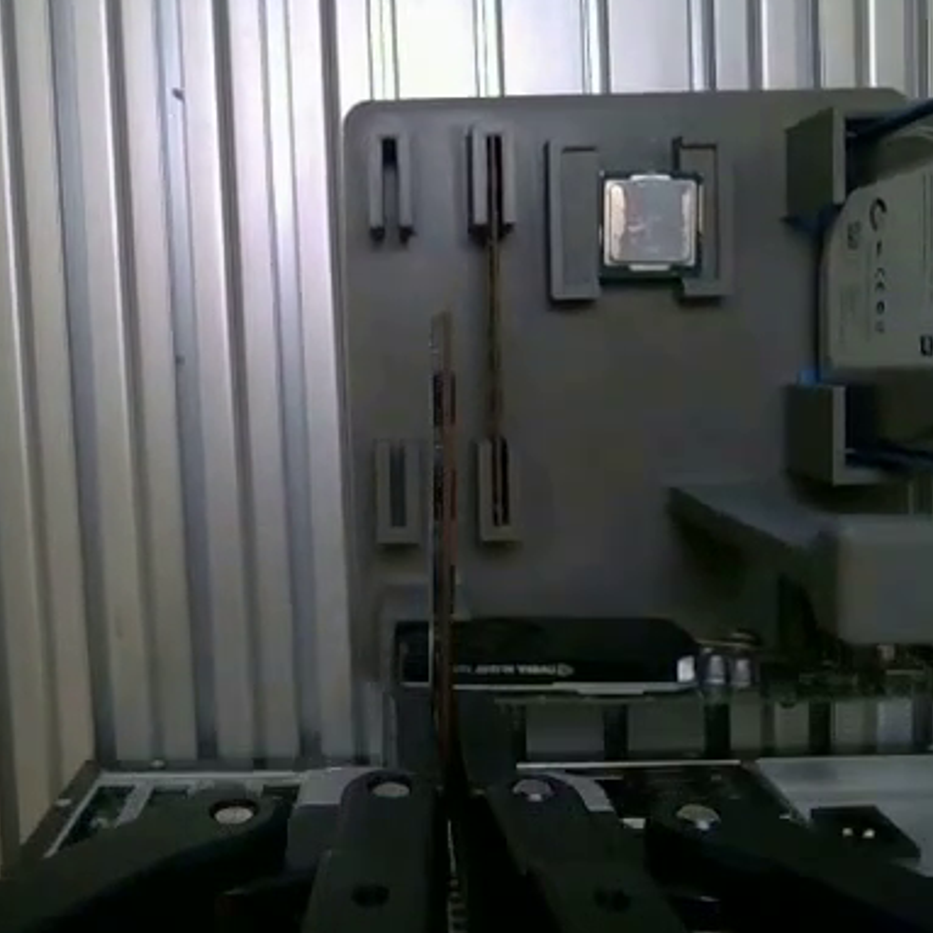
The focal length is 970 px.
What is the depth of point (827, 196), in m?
0.313
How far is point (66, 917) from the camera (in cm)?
8.7
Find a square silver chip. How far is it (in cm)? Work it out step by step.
Pixel: (649, 208)
Endpoints: (650, 174), (650, 274)
Size in the image = 274 - 174 = 100 px
Physical size ≈ 3.5 cm
Depth = focal length × physical size / size in the image = 970 × 3.5 / 100 = 34.0 cm
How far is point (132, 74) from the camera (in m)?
0.355
